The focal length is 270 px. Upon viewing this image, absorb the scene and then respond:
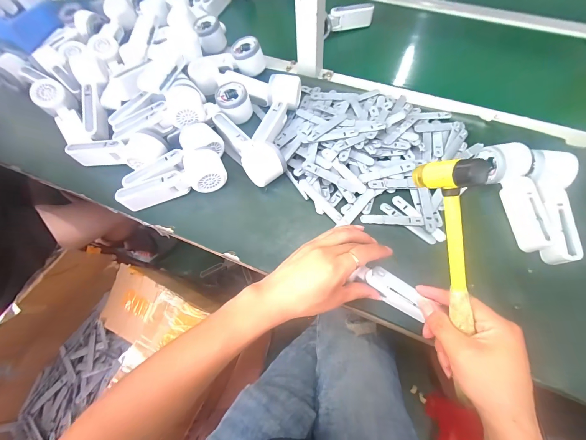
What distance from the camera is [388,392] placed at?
41.0 cm

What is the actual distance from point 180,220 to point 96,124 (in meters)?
0.252

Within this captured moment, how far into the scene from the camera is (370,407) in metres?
0.397

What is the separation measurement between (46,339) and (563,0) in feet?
5.142

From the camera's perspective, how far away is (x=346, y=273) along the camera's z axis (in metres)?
0.293

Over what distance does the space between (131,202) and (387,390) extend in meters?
0.490

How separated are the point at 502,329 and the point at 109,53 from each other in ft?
2.645

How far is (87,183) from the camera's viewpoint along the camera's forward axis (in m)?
0.479

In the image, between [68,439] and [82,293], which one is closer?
[68,439]

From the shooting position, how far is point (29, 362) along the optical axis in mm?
591

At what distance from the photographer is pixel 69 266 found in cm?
54.2

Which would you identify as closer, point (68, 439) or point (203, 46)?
point (68, 439)

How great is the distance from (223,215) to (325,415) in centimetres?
35.1

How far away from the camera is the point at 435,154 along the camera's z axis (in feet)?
1.504

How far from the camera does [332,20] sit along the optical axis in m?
0.610

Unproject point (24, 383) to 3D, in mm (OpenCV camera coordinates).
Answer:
(-603, 367, 605)

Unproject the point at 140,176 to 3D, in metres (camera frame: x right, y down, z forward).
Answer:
(-0.244, -0.070, 0.431)

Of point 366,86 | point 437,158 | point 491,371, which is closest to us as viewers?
point 491,371

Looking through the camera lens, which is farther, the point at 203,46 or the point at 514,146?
the point at 203,46

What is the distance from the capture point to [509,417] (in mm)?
239

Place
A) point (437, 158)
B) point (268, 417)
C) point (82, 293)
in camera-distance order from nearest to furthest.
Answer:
point (268, 417) < point (437, 158) < point (82, 293)

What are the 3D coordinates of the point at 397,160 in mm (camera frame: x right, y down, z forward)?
(179, -102, 461)
